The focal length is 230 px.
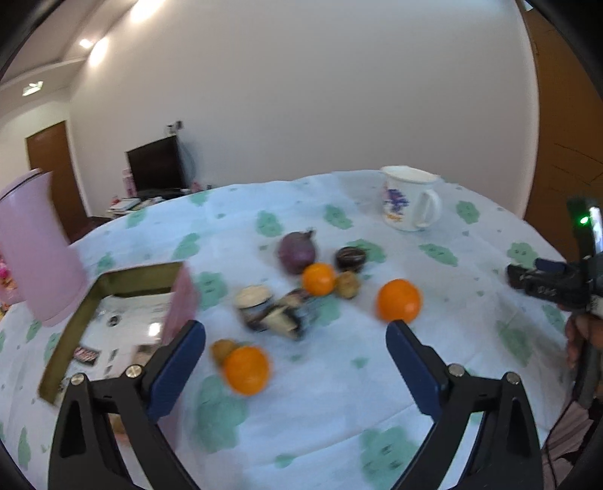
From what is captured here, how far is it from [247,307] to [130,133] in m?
2.496

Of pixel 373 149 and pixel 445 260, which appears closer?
pixel 445 260

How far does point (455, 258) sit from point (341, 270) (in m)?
0.185

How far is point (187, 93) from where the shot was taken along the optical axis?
1244mm

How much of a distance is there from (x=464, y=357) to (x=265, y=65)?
60.87 inches

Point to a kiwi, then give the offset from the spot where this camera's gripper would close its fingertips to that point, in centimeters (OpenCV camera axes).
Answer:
[348, 285], offset (5.4, -0.7, 10.3)

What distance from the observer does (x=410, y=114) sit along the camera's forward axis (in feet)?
3.081

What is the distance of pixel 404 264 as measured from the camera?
11.18 inches

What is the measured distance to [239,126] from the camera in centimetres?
130.1

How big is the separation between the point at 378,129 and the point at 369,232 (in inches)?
39.58

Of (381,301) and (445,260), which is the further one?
(445,260)

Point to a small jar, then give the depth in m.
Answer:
(253,300), 0.200 m

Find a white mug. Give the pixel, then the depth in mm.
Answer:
[409,200], 326 mm

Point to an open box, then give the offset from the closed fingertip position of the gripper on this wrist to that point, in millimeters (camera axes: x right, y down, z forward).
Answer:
(113, 324), offset (-226, 48, 80)

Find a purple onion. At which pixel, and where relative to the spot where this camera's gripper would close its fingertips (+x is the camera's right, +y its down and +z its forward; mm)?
(297, 251), offset (2, -42, 131)

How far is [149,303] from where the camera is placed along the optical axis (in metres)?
0.244

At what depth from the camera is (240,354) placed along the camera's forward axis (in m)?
0.158

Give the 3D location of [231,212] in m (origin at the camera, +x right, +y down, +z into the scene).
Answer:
(-0.113, -0.080, 0.388)

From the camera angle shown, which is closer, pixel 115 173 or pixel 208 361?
pixel 208 361

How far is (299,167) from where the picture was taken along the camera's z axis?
1.332m

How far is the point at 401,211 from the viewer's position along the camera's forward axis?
1.129 feet

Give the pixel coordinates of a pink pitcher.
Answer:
(36,249)

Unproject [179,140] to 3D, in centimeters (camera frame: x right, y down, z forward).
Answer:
(-92.3, -93.4, 149.1)
